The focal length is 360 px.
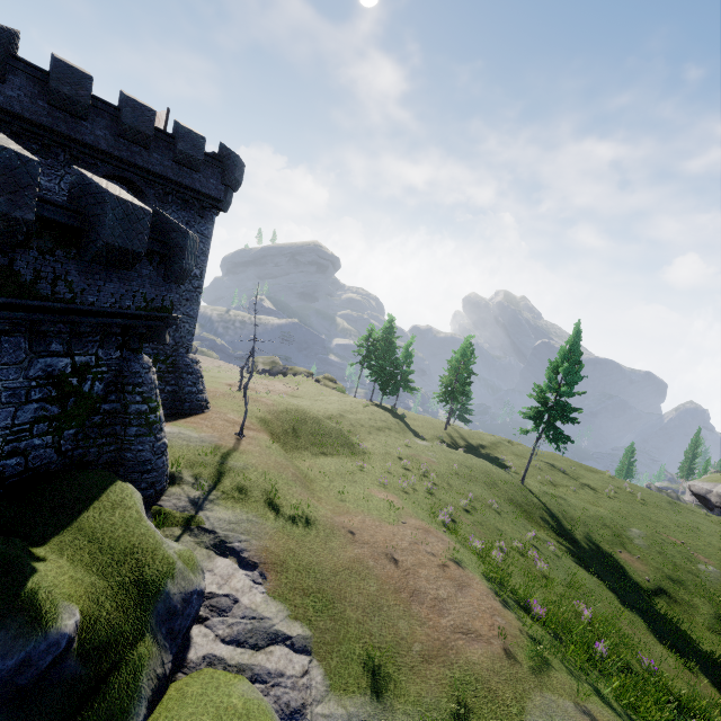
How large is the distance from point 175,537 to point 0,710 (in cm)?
532

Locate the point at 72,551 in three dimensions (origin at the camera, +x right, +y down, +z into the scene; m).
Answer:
(-7.08, 4.70, 8.87)

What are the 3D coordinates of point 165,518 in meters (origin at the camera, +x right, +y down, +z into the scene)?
(-6.66, 5.39, 12.28)

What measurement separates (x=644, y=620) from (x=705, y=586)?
10.6 m

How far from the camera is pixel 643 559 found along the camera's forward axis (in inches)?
1073

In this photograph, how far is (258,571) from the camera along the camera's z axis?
38.0ft

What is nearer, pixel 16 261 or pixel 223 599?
pixel 16 261

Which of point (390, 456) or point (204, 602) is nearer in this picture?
point (204, 602)

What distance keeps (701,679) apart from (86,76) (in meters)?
39.4

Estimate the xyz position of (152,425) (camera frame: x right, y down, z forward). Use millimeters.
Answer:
(-7473, 2329, 12961)

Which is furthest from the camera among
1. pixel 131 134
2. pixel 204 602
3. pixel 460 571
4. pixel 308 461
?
pixel 308 461

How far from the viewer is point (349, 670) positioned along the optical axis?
9.63 m

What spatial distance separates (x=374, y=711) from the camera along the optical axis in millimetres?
8891

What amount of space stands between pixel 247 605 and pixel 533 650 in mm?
8448

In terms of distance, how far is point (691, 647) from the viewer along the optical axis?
1862 centimetres

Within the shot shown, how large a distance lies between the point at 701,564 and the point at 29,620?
4063 cm

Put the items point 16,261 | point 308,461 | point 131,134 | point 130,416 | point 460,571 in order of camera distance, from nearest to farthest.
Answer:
point 16,261 < point 130,416 < point 460,571 < point 131,134 < point 308,461

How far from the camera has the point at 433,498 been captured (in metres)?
22.8

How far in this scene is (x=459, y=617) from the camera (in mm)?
11445

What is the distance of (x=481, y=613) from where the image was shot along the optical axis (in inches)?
463

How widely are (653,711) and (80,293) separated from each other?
20743 mm

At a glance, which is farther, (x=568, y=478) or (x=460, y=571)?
(x=568, y=478)

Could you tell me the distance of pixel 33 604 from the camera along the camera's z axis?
714 cm
